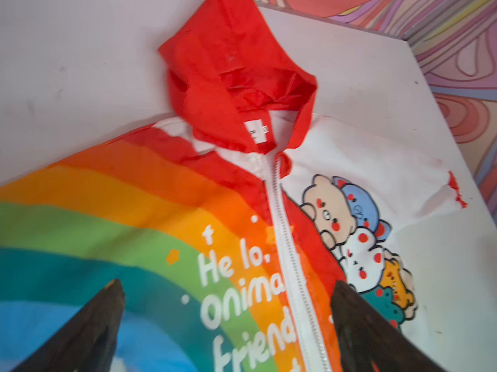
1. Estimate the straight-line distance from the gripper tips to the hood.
28.7 centimetres
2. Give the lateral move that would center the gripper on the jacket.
Right by 3.0 centimetres
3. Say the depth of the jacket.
28.2 centimetres
